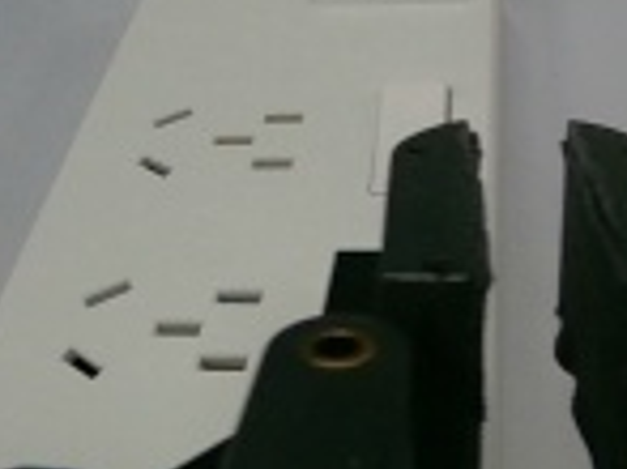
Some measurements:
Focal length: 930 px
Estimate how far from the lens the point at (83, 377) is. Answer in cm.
15.5 cm or so.
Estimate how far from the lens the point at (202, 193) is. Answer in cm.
17.7 cm or so.
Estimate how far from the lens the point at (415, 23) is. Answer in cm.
19.9 cm or so.
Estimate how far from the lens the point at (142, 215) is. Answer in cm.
17.6 cm or so.
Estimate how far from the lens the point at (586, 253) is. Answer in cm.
8.8 cm or so.
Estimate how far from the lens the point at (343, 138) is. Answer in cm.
18.0 cm or so.
